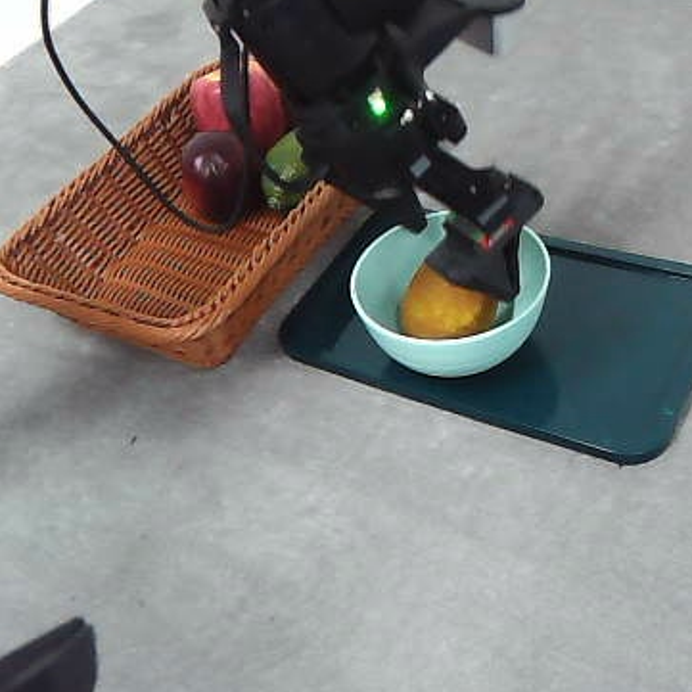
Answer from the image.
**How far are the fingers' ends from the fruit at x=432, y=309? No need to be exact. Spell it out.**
forty-one centimetres

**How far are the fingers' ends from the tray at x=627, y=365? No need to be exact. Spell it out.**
forty-three centimetres

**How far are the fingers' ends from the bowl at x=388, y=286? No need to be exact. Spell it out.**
forty-four centimetres

